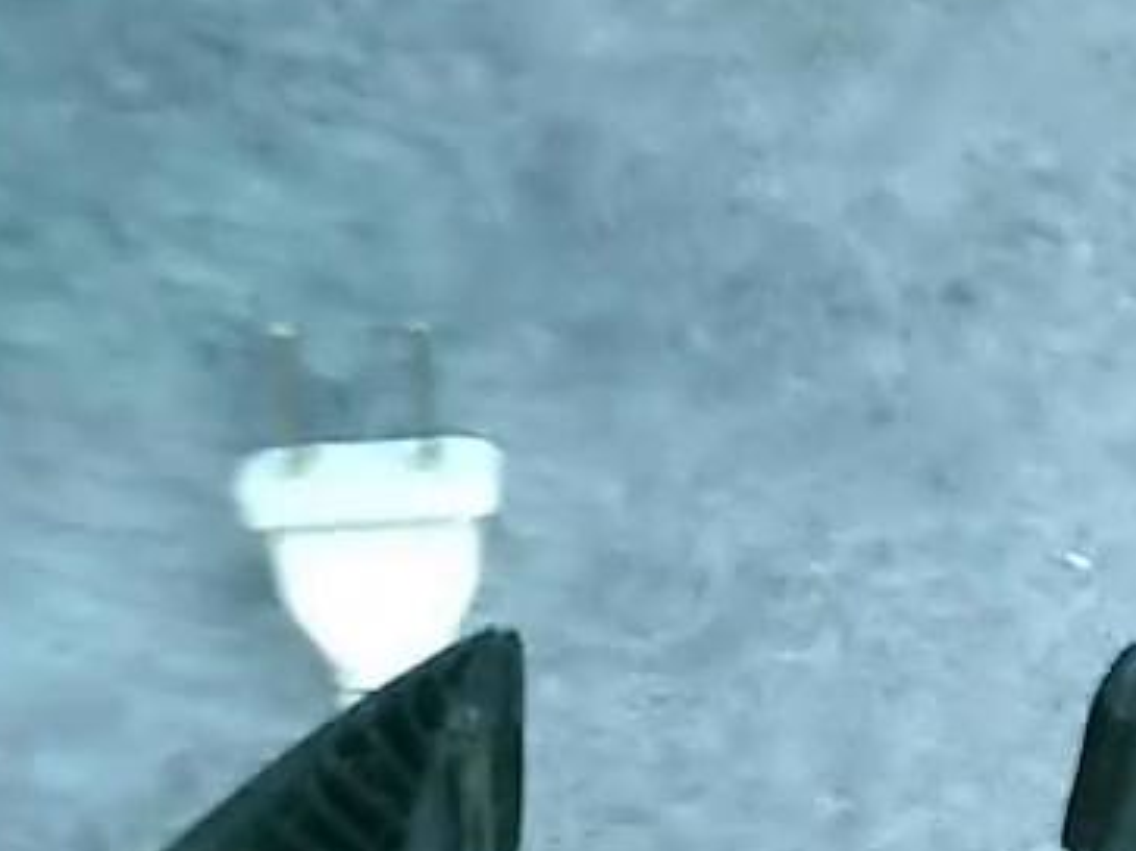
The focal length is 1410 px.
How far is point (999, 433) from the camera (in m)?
0.15
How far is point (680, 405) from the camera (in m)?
0.14
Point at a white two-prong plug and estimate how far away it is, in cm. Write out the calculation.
Location: (370, 524)
Endpoints: (266, 544), (452, 435)
Span in pixels = √((452 − 266)² + (544 − 435)²) = 216 px
Physical span ≈ 2.1 cm
Distance = focal length × physical span ÷ span in pixels = 1410 × 2.1 ÷ 216 = 13.7 cm
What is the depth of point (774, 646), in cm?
15.3
